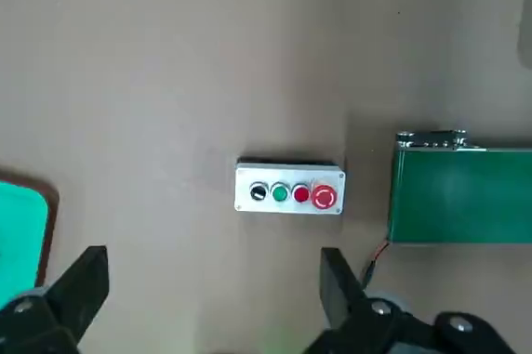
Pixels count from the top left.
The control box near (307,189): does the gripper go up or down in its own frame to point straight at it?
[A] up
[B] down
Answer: [B] down
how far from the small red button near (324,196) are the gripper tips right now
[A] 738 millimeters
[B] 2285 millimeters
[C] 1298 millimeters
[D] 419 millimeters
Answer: [D] 419 millimeters
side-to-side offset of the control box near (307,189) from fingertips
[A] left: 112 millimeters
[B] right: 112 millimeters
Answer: [B] right: 112 millimeters
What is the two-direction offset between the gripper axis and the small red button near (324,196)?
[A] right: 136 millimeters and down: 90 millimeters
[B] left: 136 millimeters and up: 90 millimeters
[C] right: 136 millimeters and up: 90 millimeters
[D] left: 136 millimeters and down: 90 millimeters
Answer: [A] right: 136 millimeters and down: 90 millimeters
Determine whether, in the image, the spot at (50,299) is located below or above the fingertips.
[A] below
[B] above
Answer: [A] below
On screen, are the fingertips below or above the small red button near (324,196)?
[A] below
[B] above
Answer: [A] below
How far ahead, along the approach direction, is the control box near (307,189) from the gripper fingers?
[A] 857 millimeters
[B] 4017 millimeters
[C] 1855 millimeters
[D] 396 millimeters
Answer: [D] 396 millimeters
